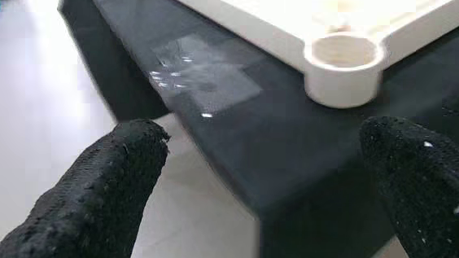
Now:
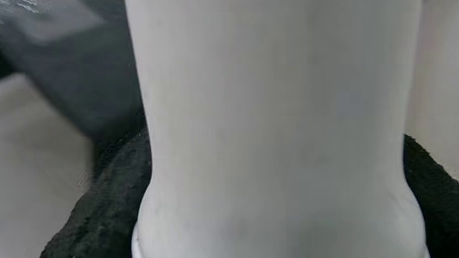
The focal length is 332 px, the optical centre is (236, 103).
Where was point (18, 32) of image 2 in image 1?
[190, 103]
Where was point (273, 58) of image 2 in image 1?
out of view
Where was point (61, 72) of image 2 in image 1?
[226, 143]
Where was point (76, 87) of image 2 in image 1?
[240, 160]
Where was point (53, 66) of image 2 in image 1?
[219, 136]
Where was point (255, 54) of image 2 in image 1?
out of view
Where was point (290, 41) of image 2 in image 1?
out of view
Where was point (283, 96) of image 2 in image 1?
out of view
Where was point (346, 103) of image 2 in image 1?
out of view
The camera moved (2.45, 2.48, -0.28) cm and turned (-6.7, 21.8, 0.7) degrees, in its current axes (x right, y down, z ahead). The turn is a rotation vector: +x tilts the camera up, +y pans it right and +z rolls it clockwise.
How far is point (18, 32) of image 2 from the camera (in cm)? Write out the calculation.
Match in image 1: (190, 103)
Lens distortion: small
Without the rotation = (190, 103) rotated by (6.7, -21.8, -0.7) degrees = (45, 62)
Disparity in y = 62 - 32 = 30 px
Pixels from centre = 62 - 103 = -41 px
Depth = (focal length * move down - pixels from centre * move ahead) / disparity = (332 * 2.48 - (-41) * (-0.28)) / 30 = (823.36 - 11.48) / 30 = 811.88 / 30 = 27.1 cm
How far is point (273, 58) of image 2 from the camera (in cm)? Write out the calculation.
Match in image 1: out of view, so can't triangulate
Depth by eye ≈ 5.3 cm
